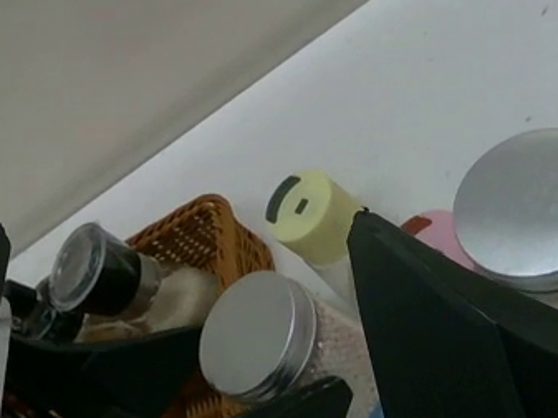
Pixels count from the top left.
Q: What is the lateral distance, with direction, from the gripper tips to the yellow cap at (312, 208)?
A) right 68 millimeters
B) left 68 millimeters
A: A
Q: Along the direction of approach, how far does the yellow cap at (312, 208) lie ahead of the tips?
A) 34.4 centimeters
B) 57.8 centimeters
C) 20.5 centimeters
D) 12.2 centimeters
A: D
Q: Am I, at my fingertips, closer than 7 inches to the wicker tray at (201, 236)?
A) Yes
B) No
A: B
